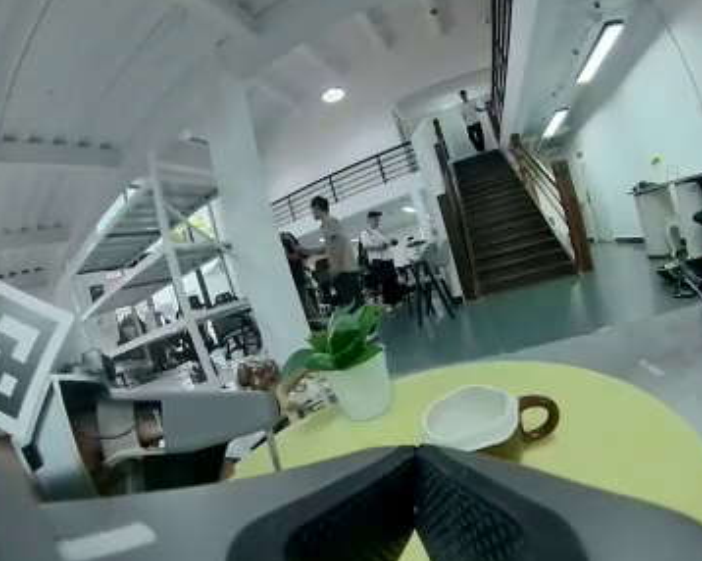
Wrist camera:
**i need the depth for pixel 265,314
I need it in meters. Number only.**
1.87

**Does pixel 436,110 lie beyond 10 m of the camera?**
no

**How far from the camera would you say pixel 399,452 is? I need it in meters. Number only.**
0.09

**What distance separates pixel 332,452 from the camera? I need it in meters. Number only.**
0.38

